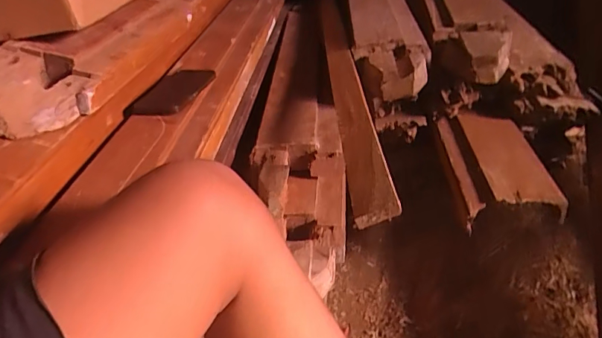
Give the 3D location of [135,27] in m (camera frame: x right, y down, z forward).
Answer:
(-0.254, -0.217, 0.669)

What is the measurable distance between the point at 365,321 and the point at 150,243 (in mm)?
478

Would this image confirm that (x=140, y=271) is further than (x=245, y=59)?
No

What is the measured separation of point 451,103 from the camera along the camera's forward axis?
0.81 metres

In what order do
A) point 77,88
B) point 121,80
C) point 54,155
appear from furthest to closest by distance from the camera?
point 121,80 → point 77,88 → point 54,155

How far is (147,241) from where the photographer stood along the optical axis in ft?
1.02

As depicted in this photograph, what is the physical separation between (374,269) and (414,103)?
1.048ft

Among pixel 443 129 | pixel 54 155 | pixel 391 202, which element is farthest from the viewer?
pixel 443 129

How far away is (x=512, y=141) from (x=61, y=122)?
673 millimetres

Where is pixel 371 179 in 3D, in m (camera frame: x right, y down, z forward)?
(0.069, 0.010, 0.429)

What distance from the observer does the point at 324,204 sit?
0.65 meters

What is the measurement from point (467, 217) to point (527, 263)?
25.5 cm

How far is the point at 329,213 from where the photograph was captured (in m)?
0.65

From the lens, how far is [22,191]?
0.41m

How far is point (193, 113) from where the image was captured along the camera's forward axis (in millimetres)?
640

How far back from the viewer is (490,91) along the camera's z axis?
0.78m

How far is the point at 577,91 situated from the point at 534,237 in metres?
0.28

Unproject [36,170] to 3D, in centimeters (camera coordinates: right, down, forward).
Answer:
(-26.7, 0.1, 43.8)

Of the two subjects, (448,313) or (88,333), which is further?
(448,313)

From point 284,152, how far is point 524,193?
34.5 cm

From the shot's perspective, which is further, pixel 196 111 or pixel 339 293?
pixel 339 293

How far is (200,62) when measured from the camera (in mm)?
858

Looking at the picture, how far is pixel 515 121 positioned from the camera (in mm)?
793
